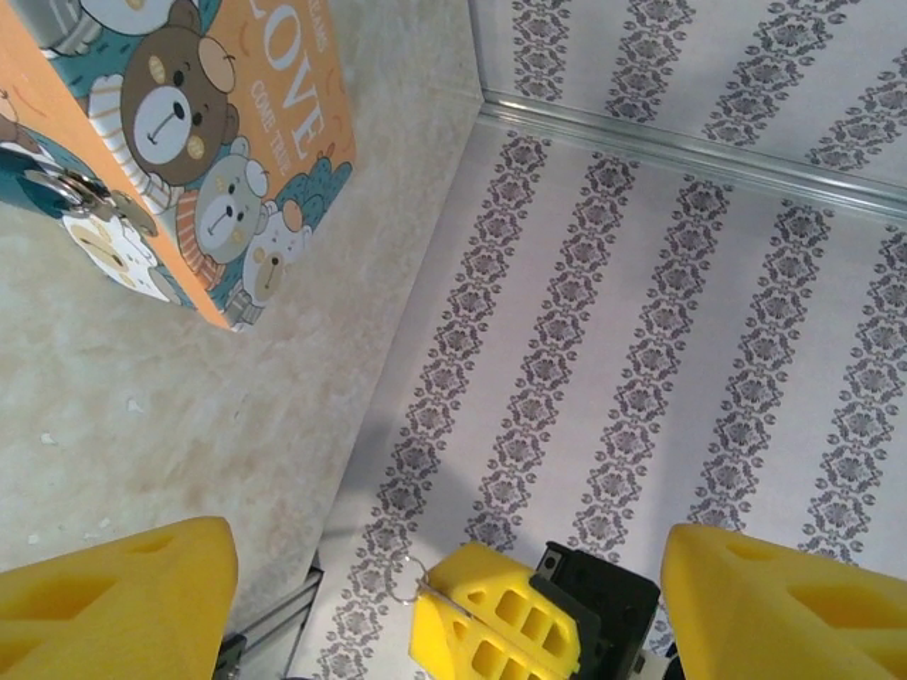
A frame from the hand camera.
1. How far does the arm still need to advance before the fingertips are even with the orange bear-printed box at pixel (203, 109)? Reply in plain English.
In the pointing direction, the distance still to close between the jaws and the orange bear-printed box at pixel (203, 109) is 140 mm.
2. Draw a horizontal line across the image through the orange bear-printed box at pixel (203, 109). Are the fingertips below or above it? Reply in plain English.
The fingertips appear below the orange bear-printed box at pixel (203, 109) in the image.
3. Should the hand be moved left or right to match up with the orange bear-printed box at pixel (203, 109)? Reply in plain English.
For alignment with the orange bear-printed box at pixel (203, 109), the direction of travel is left.
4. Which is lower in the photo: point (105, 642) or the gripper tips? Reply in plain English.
In the photo, point (105, 642) appears lower than the gripper tips.
